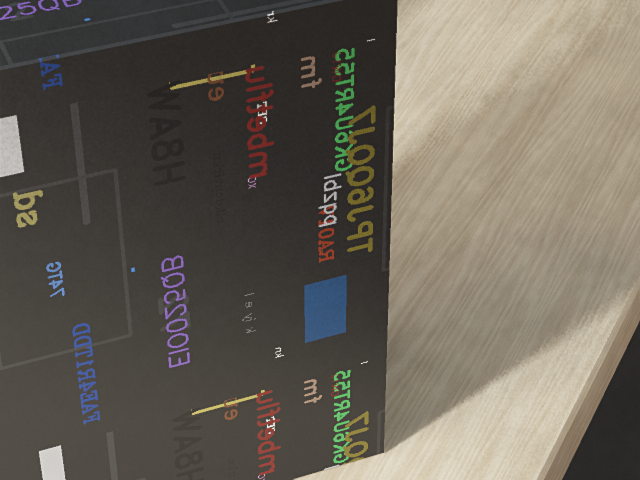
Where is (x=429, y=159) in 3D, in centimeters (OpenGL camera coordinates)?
(5.1, 3.8, -78.6)

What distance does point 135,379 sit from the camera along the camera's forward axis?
0.565 m

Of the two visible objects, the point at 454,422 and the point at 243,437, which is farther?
the point at 454,422

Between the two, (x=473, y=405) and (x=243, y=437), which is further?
(x=473, y=405)

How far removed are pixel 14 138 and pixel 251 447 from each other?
0.548 ft

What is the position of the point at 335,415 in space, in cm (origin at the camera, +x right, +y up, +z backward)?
(0.6, -6.4, -61.2)

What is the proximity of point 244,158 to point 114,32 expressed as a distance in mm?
62

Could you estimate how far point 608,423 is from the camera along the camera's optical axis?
4.680ft

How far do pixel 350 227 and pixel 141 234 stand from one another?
0.241 ft

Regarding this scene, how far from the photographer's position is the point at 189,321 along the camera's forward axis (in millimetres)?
559

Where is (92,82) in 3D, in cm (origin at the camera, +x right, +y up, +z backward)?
(-6.6, 4.6, -49.0)

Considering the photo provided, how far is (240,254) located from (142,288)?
0.034 metres

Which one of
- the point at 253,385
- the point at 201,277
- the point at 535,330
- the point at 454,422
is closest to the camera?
the point at 201,277

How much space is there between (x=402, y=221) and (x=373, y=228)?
0.184 metres

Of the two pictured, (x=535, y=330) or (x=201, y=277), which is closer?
(x=201, y=277)

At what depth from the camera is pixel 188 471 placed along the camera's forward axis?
0.600m

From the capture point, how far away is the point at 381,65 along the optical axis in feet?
1.729

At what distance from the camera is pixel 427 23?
0.884 m

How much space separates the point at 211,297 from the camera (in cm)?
55.6

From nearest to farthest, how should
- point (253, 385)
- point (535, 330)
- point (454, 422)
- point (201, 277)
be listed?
point (201, 277) < point (253, 385) < point (454, 422) < point (535, 330)

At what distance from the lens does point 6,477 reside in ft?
1.864

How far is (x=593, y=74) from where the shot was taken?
844 millimetres

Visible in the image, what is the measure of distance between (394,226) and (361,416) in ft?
0.483
